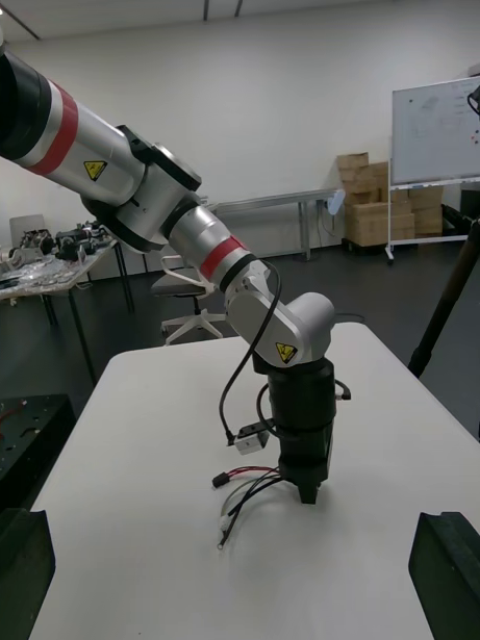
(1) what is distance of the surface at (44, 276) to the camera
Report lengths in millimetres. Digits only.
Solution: 2341
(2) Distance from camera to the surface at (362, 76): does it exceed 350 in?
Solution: no
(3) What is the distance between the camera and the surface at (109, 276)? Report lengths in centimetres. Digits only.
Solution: 466.0
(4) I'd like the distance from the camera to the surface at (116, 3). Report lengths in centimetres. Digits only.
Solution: 358.6
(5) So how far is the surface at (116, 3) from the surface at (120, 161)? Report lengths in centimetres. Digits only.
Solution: 418.4
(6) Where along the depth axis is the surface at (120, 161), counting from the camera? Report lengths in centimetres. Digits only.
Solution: 45.6
